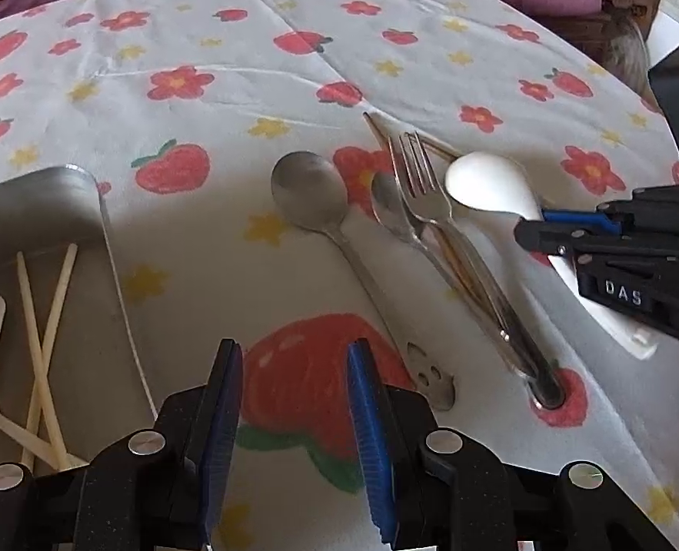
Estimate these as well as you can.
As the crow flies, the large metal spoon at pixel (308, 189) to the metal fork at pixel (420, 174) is 7.0 cm.
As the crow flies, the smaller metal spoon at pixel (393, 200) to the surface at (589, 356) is 14.1 cm.
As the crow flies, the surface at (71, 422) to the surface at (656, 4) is 201.2 cm.
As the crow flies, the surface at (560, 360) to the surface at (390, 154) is 16.9 cm.
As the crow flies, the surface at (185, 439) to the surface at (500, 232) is 23.4 cm.
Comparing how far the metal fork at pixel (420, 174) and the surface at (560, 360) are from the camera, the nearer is the surface at (560, 360).
